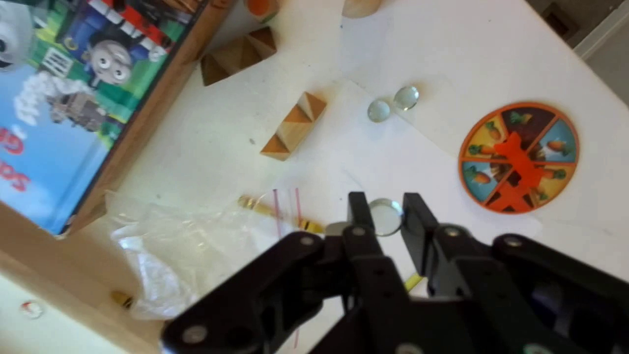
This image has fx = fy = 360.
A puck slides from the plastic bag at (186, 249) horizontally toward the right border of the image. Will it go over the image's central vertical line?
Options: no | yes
yes
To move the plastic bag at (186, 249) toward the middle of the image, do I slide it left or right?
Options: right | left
right
